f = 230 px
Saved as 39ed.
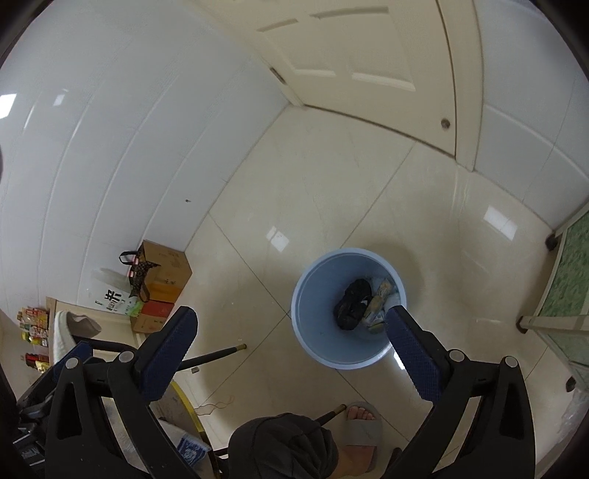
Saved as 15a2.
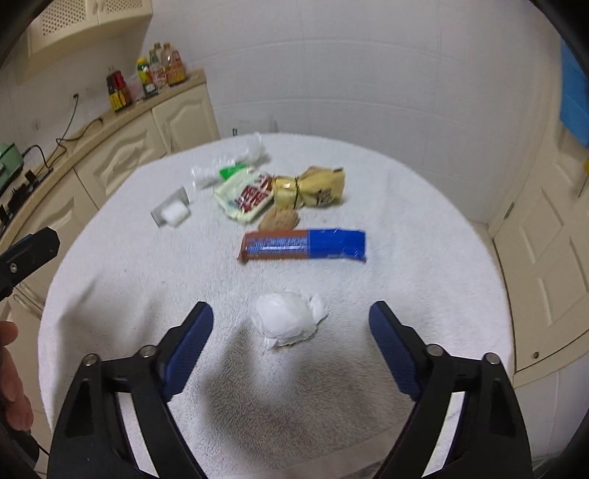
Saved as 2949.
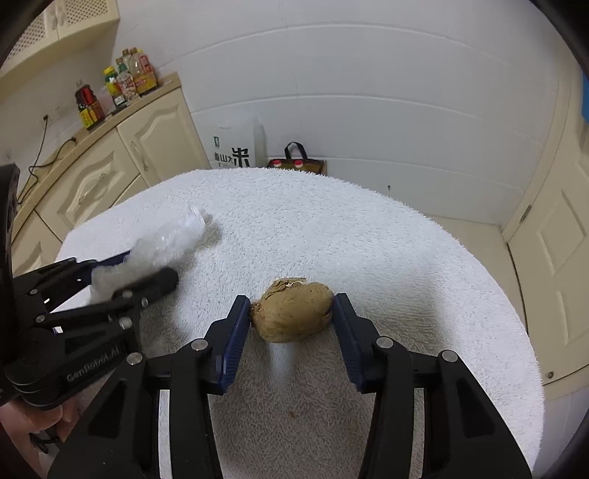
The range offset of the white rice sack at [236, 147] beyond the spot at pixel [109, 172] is 0.330 m.
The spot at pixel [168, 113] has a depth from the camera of 0.787 m.
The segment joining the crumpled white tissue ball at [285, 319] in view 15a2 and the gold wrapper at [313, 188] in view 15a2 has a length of 0.121 m.
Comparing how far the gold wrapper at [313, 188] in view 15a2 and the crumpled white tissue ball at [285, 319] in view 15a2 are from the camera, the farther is the gold wrapper.
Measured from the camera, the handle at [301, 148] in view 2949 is 0.936 m away.
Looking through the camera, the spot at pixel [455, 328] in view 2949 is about 0.098 m away.
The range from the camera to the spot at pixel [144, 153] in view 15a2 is 0.741 m.
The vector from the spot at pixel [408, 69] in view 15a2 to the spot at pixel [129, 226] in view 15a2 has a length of 1.073 m.
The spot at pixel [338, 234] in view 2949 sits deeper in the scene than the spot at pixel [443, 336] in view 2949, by 0.056 m.
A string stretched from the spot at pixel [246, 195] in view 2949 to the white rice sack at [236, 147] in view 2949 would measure 0.844 m.
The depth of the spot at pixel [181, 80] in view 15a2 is 0.836 m.
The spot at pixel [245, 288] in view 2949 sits 0.136 m from the camera.
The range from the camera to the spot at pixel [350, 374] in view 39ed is 0.596 m.
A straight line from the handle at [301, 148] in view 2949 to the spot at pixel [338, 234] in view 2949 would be 0.882 m long.
